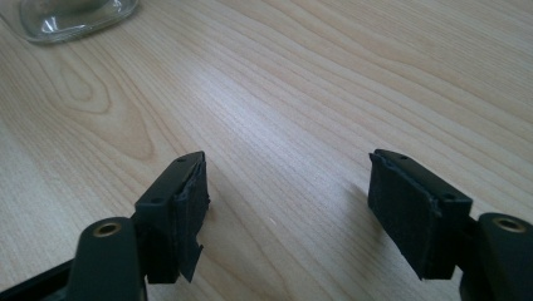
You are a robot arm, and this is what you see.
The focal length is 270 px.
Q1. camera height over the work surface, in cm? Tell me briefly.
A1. It's 10.5 centimetres up.

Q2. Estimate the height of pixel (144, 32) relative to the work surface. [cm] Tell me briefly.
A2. It's 0.0 centimetres up.

